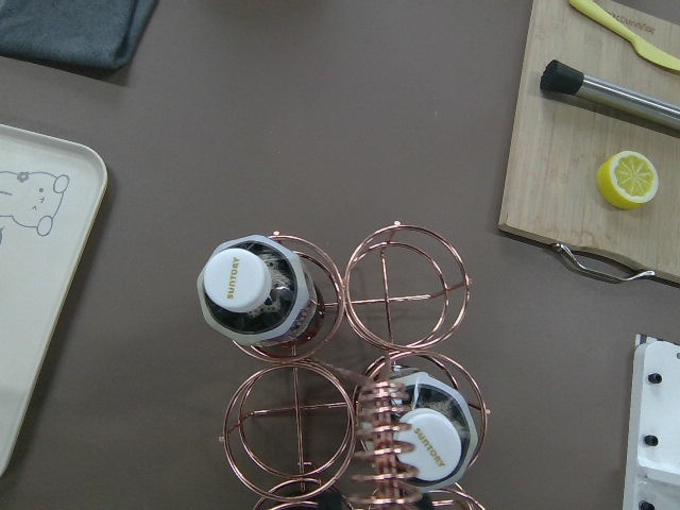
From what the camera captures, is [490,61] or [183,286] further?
[490,61]

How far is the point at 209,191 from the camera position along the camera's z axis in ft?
1.559

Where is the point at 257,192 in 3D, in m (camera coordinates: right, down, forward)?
(-0.081, -0.064, 0.483)

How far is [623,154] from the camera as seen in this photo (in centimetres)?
52.7

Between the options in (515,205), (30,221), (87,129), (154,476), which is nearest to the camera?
(154,476)

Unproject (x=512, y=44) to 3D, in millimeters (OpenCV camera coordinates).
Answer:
(202, -251, 580)

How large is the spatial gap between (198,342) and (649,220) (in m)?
0.487

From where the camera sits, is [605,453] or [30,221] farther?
[605,453]

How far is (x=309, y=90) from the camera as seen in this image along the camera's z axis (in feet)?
1.707

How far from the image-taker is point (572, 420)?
1.571 feet

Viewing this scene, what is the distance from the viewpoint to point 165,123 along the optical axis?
48.5 centimetres

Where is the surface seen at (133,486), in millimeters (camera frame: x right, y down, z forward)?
(-169, 187, 403)

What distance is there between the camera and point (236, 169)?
48.5 cm

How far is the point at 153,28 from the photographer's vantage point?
1.666 feet

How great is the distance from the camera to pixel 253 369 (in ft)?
1.448

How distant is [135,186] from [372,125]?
245 mm

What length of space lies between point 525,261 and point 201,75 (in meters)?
0.384

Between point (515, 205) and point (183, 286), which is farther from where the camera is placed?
point (515, 205)

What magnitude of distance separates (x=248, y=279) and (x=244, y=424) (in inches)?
8.37

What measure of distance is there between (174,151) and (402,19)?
0.976ft

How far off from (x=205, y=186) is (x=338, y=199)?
0.130 m

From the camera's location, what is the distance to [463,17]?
578 mm

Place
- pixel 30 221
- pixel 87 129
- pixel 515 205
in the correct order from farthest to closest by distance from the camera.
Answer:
pixel 515 205 > pixel 87 129 > pixel 30 221
